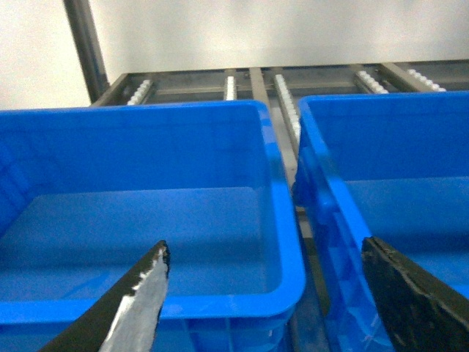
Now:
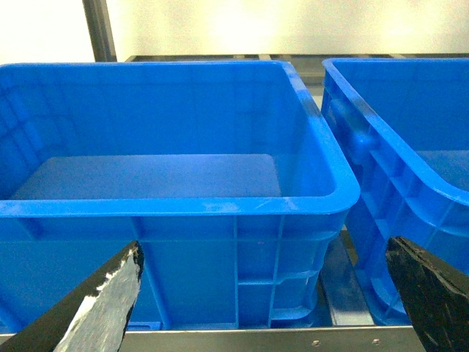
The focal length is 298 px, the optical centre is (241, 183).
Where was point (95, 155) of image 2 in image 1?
[81, 192]
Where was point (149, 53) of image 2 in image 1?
[142, 70]
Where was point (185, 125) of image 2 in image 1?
[166, 163]
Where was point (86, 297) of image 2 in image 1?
on the gripper
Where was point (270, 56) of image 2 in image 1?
[260, 69]
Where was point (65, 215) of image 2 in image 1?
[17, 324]
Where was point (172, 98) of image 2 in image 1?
[152, 139]
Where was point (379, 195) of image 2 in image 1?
[343, 257]
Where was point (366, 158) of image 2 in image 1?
[330, 218]
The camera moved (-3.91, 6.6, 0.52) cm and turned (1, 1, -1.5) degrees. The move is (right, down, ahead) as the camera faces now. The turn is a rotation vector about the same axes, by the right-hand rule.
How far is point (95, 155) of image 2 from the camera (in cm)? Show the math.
In image 1: (81, 192)
Lens distortion: small
Corrected for the turn = (81, 192) rotated by (-1, -1, 1.5) degrees = (74, 193)
Disparity in y = 193 - 155 = 38 px
Pixels from centre = 193 - 183 = 10 px
Depth = (focal length · move down - pixels from centre · move ahead) / disparity = (298 · 6.6 - 10 · 0.52) / 38 = (1966.8 - 5.2) / 38 = 1961.6 / 38 = 51.6 cm
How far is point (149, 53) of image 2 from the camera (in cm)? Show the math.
In image 1: (142, 70)
Lens distortion: small
Corrected for the turn = (142, 70) rotated by (-1, -1, 1.5) degrees = (140, 73)
Disparity in y = 73 - 53 = 20 px
Pixels from centre = 73 - 183 = -110 px
Depth = (focal length · move down - pixels from centre · move ahead) / disparity = (298 · 6.6 - (-110) · 0.52) / 20 = (1966.8 - (-57.2)) / 20 = 2024 / 20 = 101.2 cm
